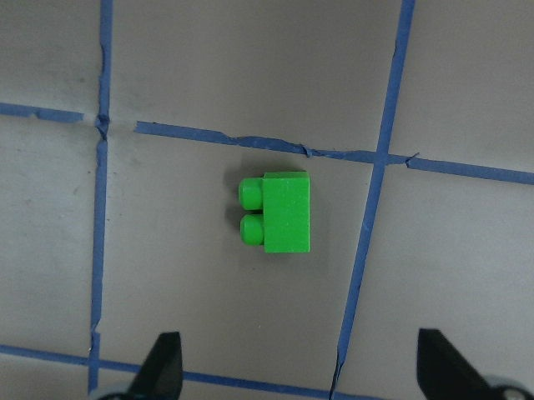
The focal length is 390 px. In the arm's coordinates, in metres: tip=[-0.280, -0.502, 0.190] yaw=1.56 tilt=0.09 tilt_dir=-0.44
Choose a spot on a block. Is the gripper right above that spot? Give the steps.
Block: pixel (279, 196)
Going straight down, the gripper lands at: (291, 238)
Offset right in the picture: about -0.009 m
Offset up in the picture: about 0.035 m
Picture right, in the arm's axes = (cos(yaw), sin(yaw)) = (cos(1.56), sin(1.56)) = (0.011, 1.000)
Picture up, in the arm's axes = (-sin(yaw), cos(yaw)) = (-1.000, 0.011)
Move = offset right * picture right + offset up * picture up = -0.009 * (0.011, 1.000) + 0.035 * (-1.000, 0.011) = (-0.035, -0.009) m
New position = tip + move = (-0.280, -0.502) + (-0.035, -0.009) = (-0.315, -0.511) m
Length of the move = sqrt((-0.035)^2 + (-0.009)^2) = 0.036 m
Lined up (within 0.02 m)? 0.036 >= 0.02, so no
